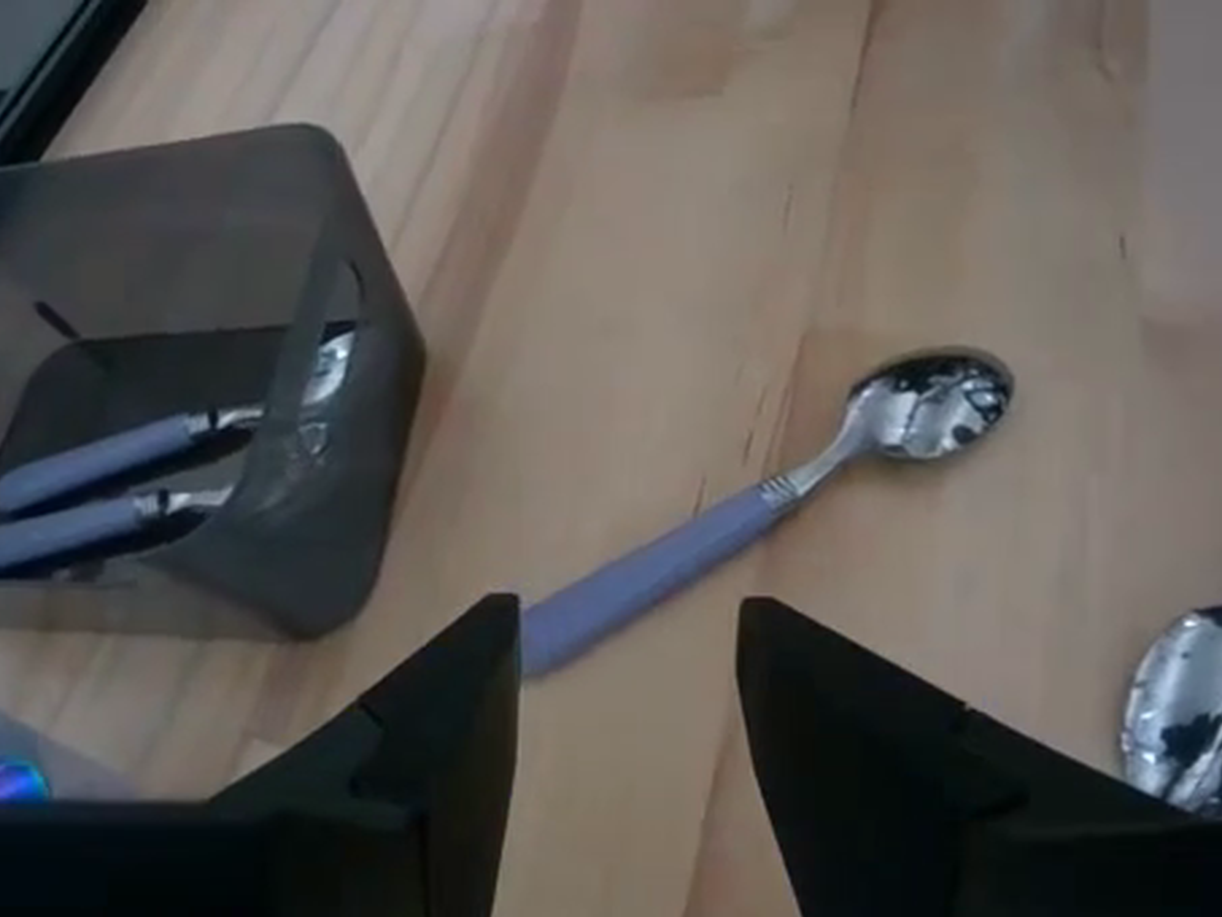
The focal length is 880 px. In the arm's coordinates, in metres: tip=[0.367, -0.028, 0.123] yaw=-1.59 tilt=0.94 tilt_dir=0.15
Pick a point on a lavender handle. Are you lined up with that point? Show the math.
Lavender handle: at (772, 500)
Going straight down, the gripper lands at: (721, 846)
Offset right in the image ≈ 0.024 m
Offset up in the image ≈ 0.087 m
Image right, in the arm's axes = (cos(yaw), sin(yaw)) = (cos(-1.59), sin(-1.59)) = (-0.019, -1.000)
Image up, in the arm's axes = (-sin(yaw), cos(yaw)) = (1.000, -0.019)
Move = offset right × image right + offset up × image up = 0.024 × (-0.019, -1.000) + 0.087 × (1.000, -0.019) = (0.087, -0.026) m
Target = tip + move = (0.367, -0.028) + (0.087, -0.026) = (0.454, -0.054) m
Distance to move = √(0.087² + (-0.026)²) = 0.091 m
Lined up (within 0.02 m)? 0.091 ≥ 0.02, so no
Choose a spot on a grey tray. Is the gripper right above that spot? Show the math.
Grey tray: at (101, 300)
Going straight down, the gripper lands at: (721, 846)
Offset right in the image ≈ -0.215 m
Offset up in the image ≈ 0.201 m
Image right, in the arm's axes = (cos(yaw), sin(yaw)) = (cos(-1.59), sin(-1.59)) = (-0.019, -1.000)
Image up, in the arm's axes = (-sin(yaw), cos(yaw)) = (1.000, -0.019)
Move = offset right × image right + offset up × image up = -0.215 × (-0.019, -1.000) + 0.201 × (1.000, -0.019) = (0.205, 0.211) m
Target = tip + move = (0.367, -0.028) + (0.205, 0.211) = (0.572, 0.183) m
Distance to move = √(0.205² + 0.211²) = 0.294 m
Lined up (within 0.02 m)? 0.294 ≥ 0.02, so no
